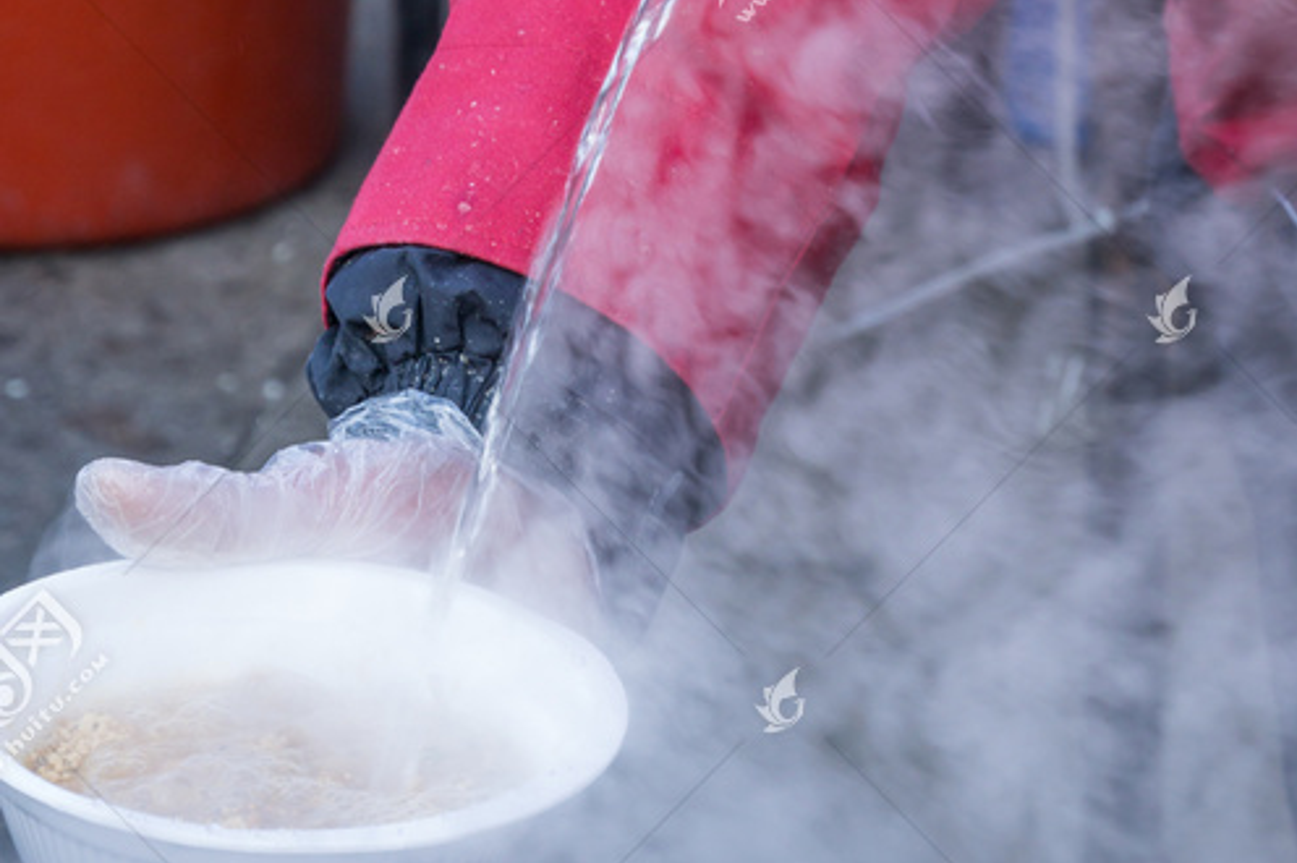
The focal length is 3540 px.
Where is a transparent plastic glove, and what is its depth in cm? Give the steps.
Pixel: (354, 506)
Opposite edges: (77, 485), (579, 526)
Size in the image = sqrt((579 - 77)^2 + (526 - 485)^2) = 504 px
Physical size: about 13.4 cm
Distance from the camera = focal length * physical size / size in the image = 3540 * 13.4 / 504 = 94.1 cm
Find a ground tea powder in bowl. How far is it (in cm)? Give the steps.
Pixel: (273, 757)
Opposite edges: (32, 757), (519, 767)
Size in the image = sqrt((519 - 32)^2 + (767 - 757)^2) = 487 px
Physical size: about 12.9 cm
Distance from the camera = focal length * physical size / size in the image = 3540 * 12.9 / 487 = 93.8 cm
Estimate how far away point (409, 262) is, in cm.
98.4
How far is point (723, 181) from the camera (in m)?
1.012
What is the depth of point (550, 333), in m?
0.955
